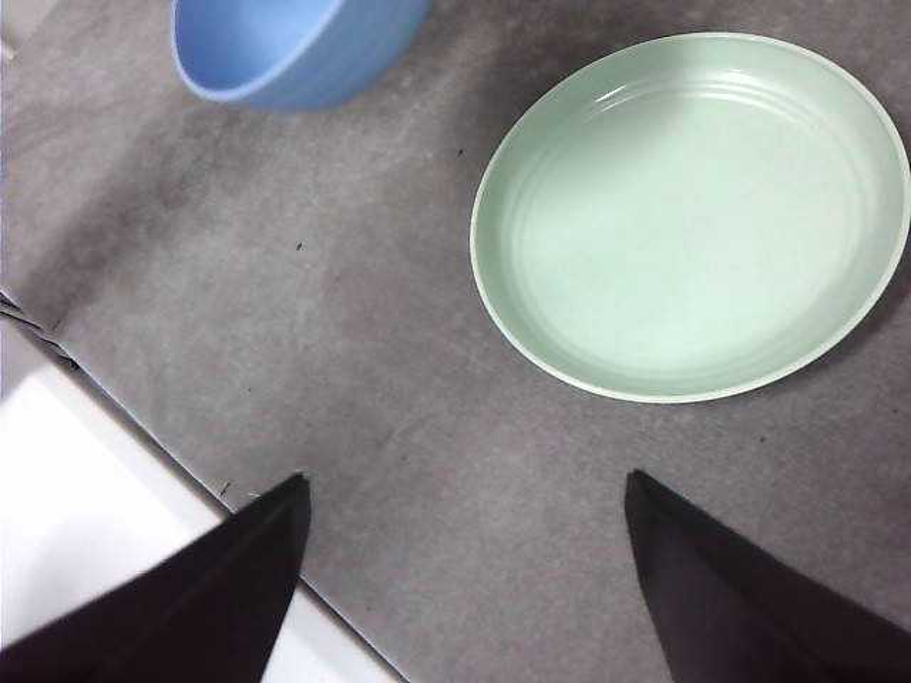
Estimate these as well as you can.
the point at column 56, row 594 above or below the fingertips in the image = below
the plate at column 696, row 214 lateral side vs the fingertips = right
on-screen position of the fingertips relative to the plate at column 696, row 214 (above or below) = below
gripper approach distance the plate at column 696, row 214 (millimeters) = 225
